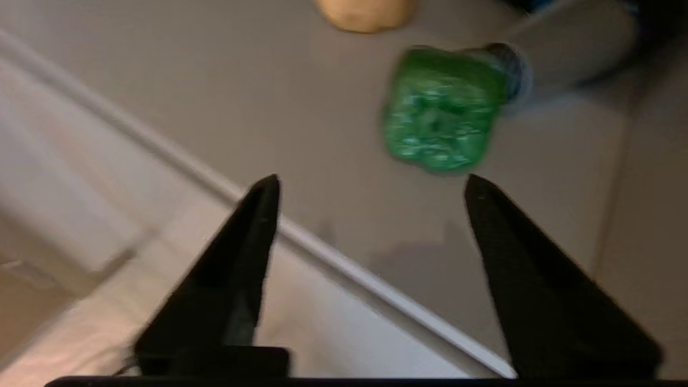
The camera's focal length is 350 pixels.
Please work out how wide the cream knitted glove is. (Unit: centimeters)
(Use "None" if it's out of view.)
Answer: None
